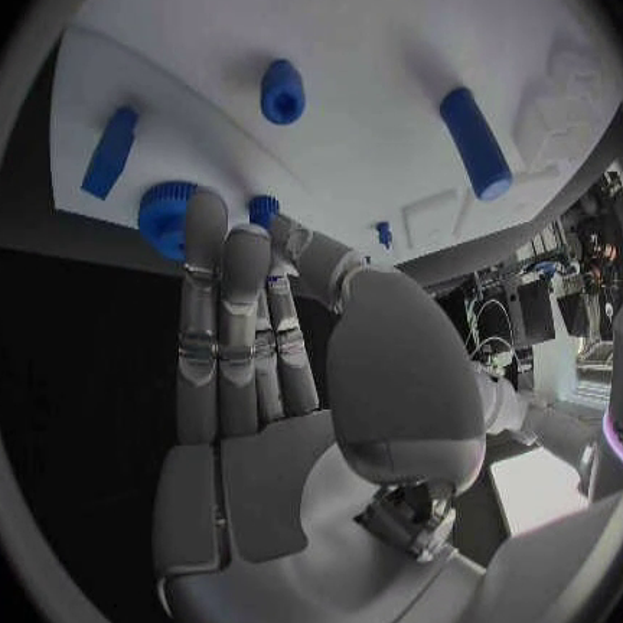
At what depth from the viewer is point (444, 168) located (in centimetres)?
9.6

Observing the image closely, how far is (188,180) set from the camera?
0.087 meters

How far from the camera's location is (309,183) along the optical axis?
0.106 m

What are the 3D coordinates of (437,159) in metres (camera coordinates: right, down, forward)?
(0.077, -0.074, 0.089)

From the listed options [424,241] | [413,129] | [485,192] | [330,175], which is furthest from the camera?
[424,241]

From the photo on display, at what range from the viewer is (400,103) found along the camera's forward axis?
5.7 centimetres

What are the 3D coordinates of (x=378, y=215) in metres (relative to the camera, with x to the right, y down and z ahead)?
(0.059, -0.067, 0.155)

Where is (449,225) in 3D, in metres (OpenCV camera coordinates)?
(0.159, -0.078, 0.181)

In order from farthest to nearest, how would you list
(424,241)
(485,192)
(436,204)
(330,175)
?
(424,241) → (436,204) → (330,175) → (485,192)

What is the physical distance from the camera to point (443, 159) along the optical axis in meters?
0.088

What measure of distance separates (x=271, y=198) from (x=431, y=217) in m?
0.148

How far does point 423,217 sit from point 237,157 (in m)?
0.157

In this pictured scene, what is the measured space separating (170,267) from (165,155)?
0.149 meters

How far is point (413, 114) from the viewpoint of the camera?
62mm

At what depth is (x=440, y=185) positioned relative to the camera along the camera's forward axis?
11.4 centimetres

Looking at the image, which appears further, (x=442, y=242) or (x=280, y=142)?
(x=442, y=242)

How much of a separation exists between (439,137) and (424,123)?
0.015 m

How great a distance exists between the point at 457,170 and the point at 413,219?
0.194 ft

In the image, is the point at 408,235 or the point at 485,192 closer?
the point at 485,192

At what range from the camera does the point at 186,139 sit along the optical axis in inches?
2.54

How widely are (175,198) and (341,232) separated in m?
0.140

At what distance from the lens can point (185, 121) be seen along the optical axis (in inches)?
2.24
